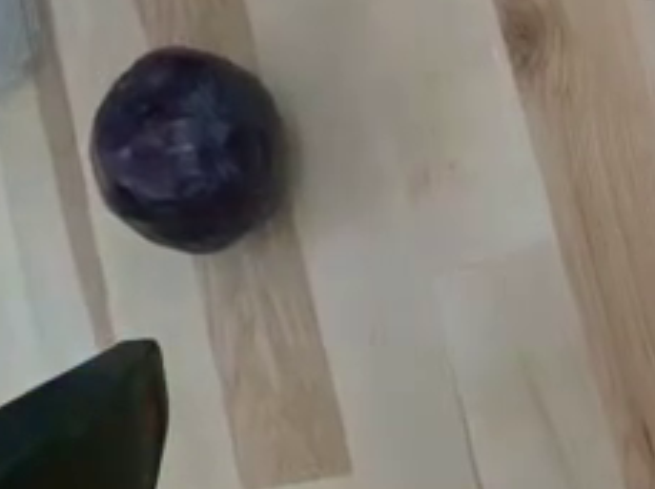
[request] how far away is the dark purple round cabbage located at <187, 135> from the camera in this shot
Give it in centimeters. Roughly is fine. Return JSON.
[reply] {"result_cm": 28}
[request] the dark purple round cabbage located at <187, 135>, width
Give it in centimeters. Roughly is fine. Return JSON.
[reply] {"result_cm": 6}
